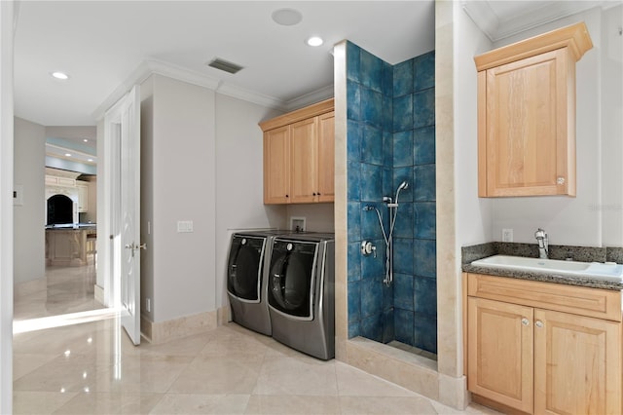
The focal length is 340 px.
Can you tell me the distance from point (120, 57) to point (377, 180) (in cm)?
256

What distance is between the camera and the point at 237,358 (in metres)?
2.86

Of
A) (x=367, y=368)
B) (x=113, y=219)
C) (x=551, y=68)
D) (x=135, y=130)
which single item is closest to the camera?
(x=551, y=68)

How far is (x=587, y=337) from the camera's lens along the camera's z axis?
5.79 feet

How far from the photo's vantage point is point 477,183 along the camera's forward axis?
2.40m

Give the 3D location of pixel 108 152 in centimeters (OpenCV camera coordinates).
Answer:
(-265, -72, 443)

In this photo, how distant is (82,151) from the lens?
26.2 ft

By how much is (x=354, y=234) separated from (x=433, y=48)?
1.69 metres

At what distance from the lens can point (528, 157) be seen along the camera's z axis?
2.19 metres

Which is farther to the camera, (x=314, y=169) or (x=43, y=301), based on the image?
(x=43, y=301)

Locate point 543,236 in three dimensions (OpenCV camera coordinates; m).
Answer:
(1.59, 0.20, 2.33)

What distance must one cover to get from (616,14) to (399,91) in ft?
4.94

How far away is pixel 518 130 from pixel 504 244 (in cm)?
88

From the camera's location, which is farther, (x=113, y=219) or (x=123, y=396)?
(x=113, y=219)

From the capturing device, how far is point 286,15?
2418 millimetres

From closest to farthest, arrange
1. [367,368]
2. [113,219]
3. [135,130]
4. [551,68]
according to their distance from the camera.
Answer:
[551,68], [367,368], [135,130], [113,219]

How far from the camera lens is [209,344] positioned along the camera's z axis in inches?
124

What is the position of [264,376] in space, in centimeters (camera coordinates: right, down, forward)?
(-36, 128, 257)

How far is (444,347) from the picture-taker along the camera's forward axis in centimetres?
219

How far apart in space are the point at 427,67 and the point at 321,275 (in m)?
2.02

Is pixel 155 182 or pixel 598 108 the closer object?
pixel 598 108

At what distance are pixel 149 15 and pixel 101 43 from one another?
684mm

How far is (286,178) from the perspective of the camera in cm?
385
